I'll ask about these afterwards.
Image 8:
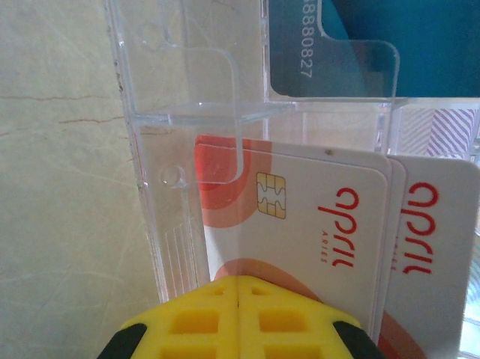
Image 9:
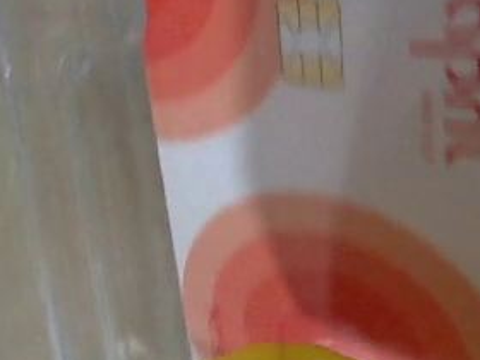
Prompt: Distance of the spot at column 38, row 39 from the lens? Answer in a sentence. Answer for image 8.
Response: Its depth is about 56 millimeters.

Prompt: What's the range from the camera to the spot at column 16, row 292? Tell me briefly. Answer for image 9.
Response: Somewhere near 112 millimeters.

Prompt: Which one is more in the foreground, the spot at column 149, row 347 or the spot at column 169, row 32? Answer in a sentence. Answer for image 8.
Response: It's the spot at column 149, row 347.

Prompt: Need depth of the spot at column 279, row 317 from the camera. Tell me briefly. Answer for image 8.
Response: Approximately 71 millimeters.

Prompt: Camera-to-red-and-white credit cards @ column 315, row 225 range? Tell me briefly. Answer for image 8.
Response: Roughly 65 millimeters.

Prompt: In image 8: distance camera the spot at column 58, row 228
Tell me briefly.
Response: 65 millimeters, roughly.

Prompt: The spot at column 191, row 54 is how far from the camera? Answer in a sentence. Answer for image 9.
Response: The spot at column 191, row 54 sits about 87 millimeters away.

